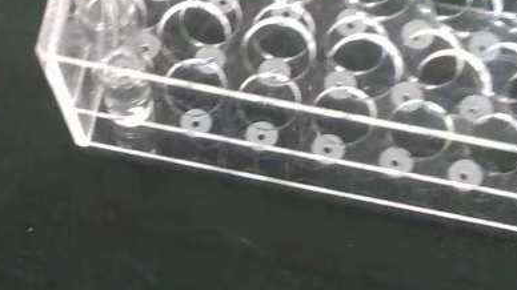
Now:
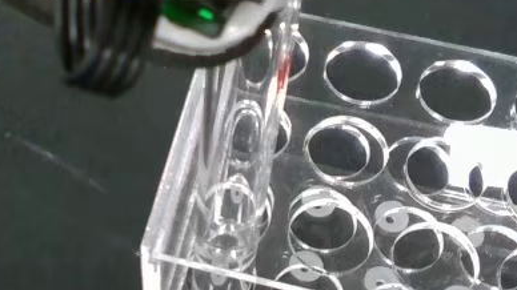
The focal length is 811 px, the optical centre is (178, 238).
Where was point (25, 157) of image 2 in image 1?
out of view
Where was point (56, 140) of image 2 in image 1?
out of view
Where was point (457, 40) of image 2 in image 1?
out of view
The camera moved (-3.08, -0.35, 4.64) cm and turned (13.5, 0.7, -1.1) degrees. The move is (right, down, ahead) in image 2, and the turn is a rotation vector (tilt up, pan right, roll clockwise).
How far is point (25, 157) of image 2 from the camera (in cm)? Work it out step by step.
Match in image 1: out of view, so can't triangulate
Estimated depth: about 27.9 cm
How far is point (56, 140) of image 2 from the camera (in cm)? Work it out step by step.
Match in image 1: out of view, so can't triangulate
Estimated depth: about 28.2 cm
